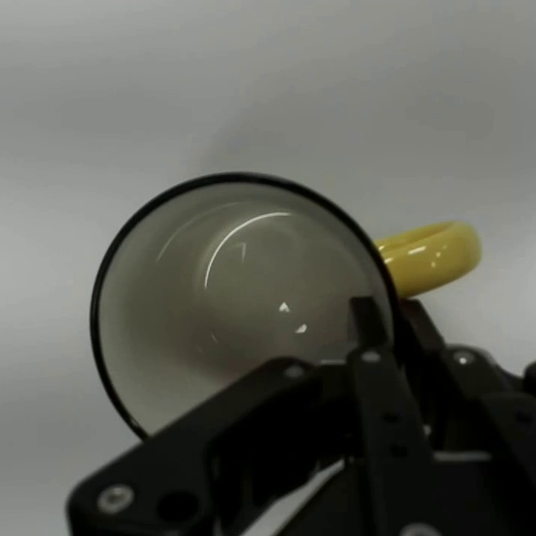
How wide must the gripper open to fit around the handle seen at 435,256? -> roughly 21 millimeters
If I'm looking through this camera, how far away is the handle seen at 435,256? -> roughly 177 millimeters
